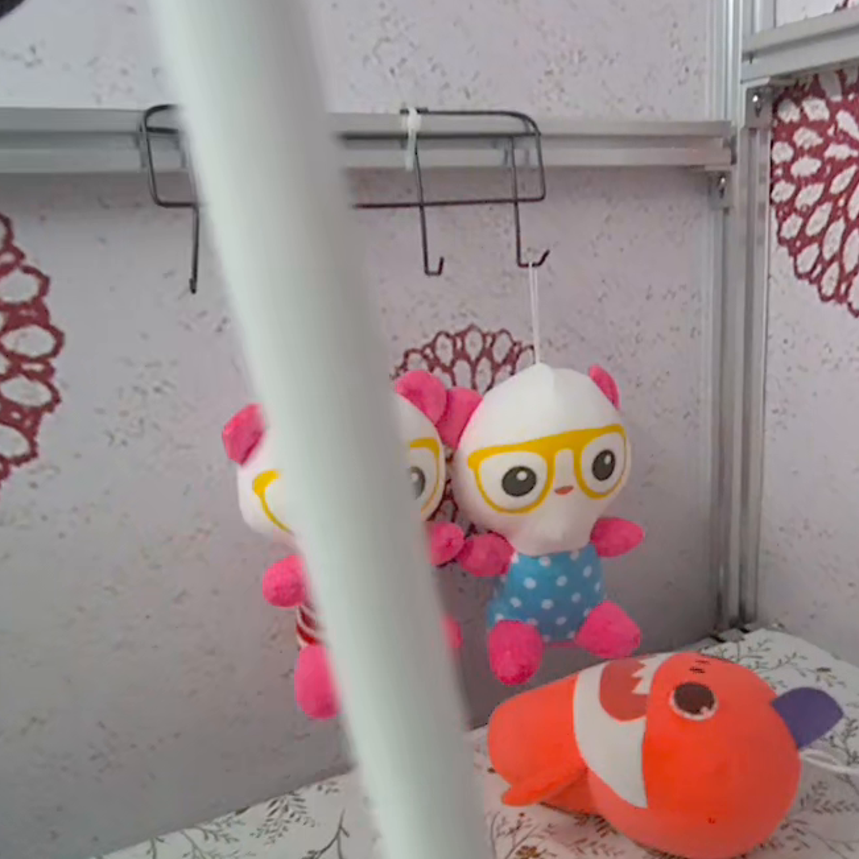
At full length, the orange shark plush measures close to 16.5 centimeters.
